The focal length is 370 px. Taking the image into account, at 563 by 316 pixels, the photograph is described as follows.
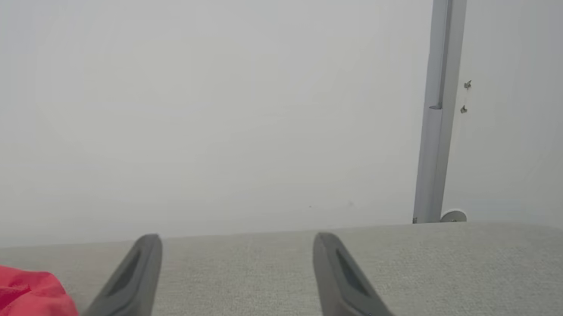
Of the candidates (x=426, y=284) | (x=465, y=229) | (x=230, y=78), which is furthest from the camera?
(x=230, y=78)

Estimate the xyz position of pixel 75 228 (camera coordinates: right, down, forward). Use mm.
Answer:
(-367, 126, 619)

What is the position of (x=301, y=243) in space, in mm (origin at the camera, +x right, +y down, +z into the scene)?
(22, 97, 425)

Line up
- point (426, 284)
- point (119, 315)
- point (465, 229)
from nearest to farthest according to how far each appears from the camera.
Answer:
1. point (119, 315)
2. point (426, 284)
3. point (465, 229)

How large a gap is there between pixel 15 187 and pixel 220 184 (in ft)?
1.172

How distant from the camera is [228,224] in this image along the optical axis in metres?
0.641

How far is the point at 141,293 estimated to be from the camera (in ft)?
0.272

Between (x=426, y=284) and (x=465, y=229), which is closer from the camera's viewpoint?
(x=426, y=284)

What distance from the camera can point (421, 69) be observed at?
58.9cm

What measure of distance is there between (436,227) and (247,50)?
0.344 m

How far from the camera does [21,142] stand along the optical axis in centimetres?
56.4

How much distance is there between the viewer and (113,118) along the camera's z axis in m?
0.565

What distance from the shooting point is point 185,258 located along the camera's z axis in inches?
15.96

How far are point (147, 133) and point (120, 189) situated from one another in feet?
0.369

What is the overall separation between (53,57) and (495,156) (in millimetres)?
709

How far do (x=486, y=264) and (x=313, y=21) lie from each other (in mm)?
374

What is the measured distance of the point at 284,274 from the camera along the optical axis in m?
0.369

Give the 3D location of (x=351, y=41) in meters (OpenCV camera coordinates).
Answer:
(0.099, -0.166, 0.566)

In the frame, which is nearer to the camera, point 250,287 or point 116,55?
point 250,287

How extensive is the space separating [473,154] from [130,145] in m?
0.552

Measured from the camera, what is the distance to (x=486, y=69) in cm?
60.2

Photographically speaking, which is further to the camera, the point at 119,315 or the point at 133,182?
the point at 133,182

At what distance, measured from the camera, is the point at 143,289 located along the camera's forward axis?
0.275ft
